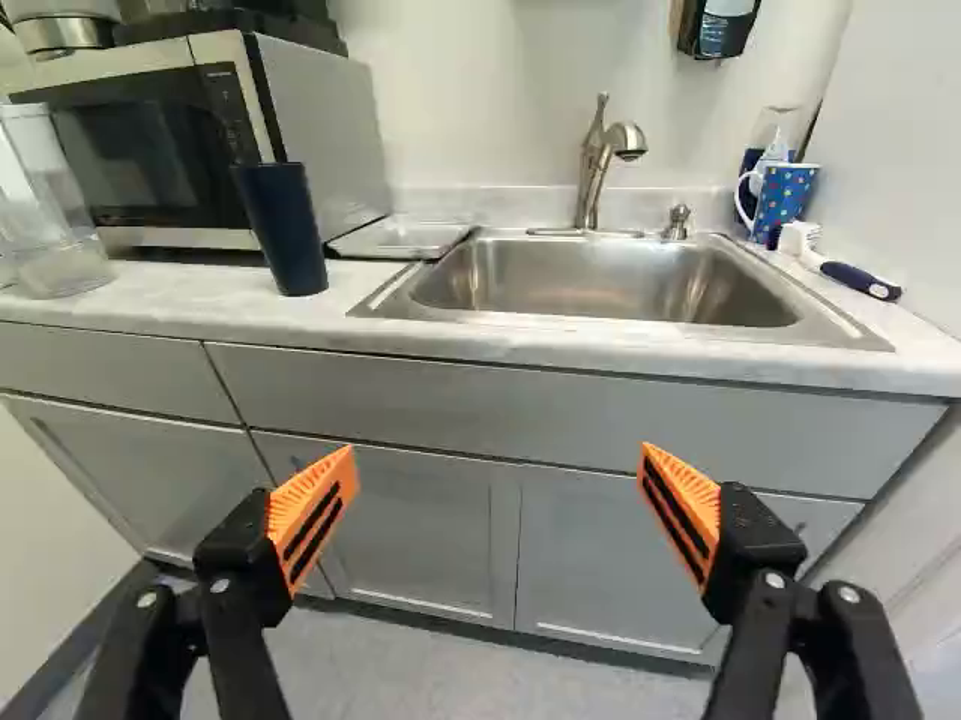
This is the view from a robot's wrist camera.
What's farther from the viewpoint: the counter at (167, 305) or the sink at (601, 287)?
The sink
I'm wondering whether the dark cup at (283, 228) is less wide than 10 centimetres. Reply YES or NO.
YES
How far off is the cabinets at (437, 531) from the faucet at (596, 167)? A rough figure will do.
75 centimetres
